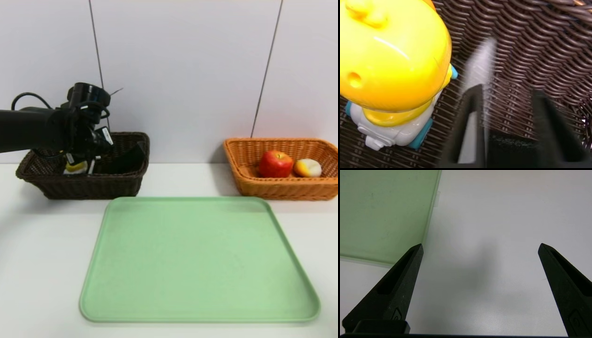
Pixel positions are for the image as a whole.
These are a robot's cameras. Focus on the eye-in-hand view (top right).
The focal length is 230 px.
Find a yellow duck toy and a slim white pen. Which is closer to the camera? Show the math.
Yellow duck toy: at (382, 46), depth ≈ 7.6 cm
Slim white pen: at (480, 64), depth ≈ 20.6 cm
Compare the depths: 7.6 < 20.6
Closer to the camera: yellow duck toy
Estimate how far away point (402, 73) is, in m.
0.080
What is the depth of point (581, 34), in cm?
14.8
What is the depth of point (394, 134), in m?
0.148
